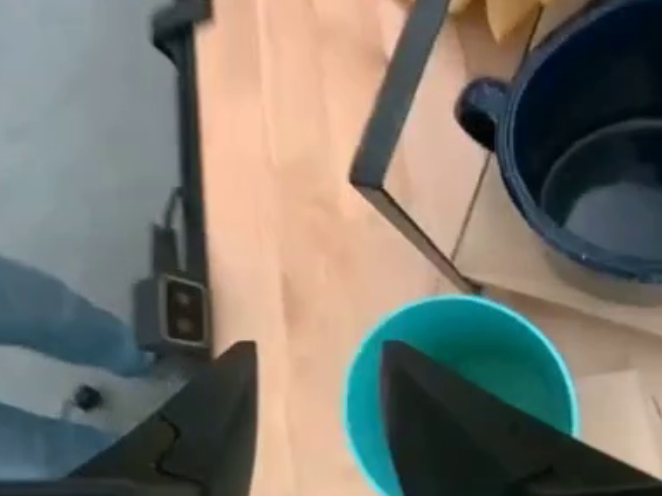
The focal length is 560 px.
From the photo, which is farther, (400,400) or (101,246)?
(101,246)

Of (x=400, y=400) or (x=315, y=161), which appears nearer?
(x=400, y=400)

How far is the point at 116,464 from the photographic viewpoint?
0.188 ft

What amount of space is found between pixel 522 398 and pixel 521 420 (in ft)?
0.583

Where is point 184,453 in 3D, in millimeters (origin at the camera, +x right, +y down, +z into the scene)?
(-17, 23, 60)

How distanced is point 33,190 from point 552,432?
182.9 centimetres

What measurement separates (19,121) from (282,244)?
173.8 cm

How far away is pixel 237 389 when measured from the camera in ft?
0.260

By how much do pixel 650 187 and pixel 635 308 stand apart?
57 mm

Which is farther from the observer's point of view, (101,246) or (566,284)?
(101,246)

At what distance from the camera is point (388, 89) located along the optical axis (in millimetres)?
175

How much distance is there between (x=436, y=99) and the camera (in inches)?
14.51

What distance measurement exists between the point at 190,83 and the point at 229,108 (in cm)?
5.2

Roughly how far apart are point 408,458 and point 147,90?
5.329 ft

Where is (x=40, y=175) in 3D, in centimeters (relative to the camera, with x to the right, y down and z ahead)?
(-89.6, -22.5, 163.4)

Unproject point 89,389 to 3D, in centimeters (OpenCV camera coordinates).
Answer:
(-60.4, 35.3, 131.9)

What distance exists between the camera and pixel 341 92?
40.0 cm

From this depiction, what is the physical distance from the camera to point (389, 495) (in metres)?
0.197

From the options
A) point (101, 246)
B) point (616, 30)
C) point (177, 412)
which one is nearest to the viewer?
point (177, 412)

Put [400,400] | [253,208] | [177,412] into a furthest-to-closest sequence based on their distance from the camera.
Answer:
[253,208]
[400,400]
[177,412]

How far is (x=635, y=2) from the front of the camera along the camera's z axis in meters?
0.206

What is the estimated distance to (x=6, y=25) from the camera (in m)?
1.935

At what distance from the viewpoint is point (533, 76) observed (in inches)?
8.29
